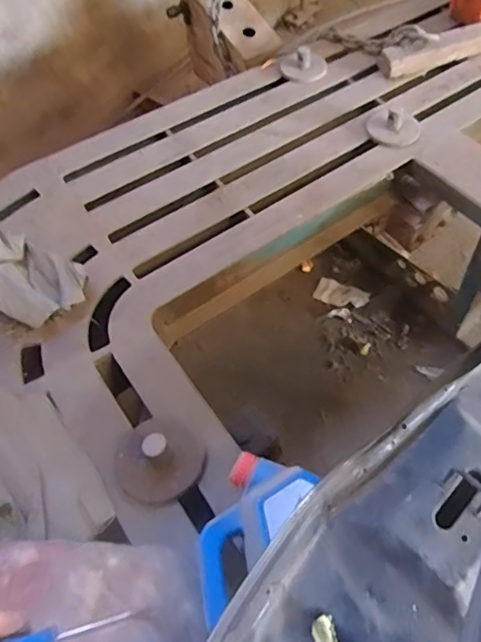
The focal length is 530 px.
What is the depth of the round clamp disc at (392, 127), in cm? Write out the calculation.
Opposite edges: (365, 127), (421, 127)
True span ≈ 13.8 cm
Apparent span = 421 − 365 = 56 px
Distance from the camera = focal length × true span / apparent span = 530 × 13.8 / 56 = 130.6 cm
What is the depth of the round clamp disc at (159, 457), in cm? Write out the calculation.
Opposite edges: (113, 462), (206, 462)
True span ≈ 13.9 cm
Apparent span = 206 − 113 = 93 px
Distance from the camera = focal length × true span / apparent span = 530 × 13.9 / 93 = 79.2 cm
